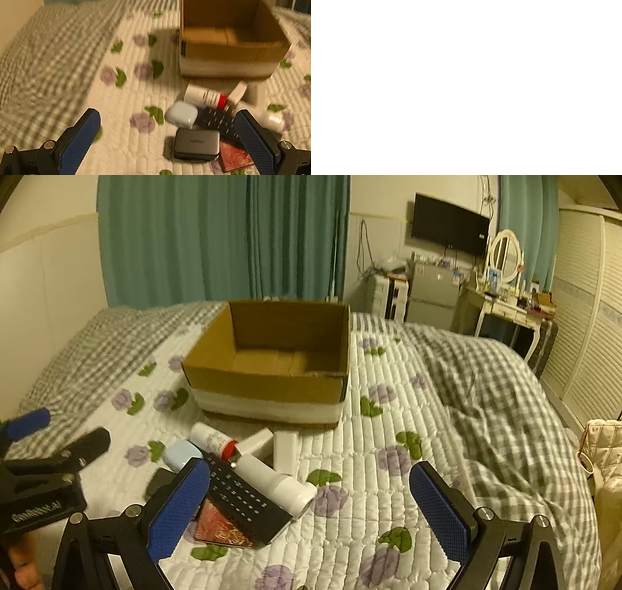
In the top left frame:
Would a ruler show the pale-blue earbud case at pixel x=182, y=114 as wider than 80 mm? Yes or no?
no
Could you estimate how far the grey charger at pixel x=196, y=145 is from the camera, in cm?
21.1
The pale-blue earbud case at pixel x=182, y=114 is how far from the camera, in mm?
268
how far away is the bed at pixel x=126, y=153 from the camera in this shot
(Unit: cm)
20.7
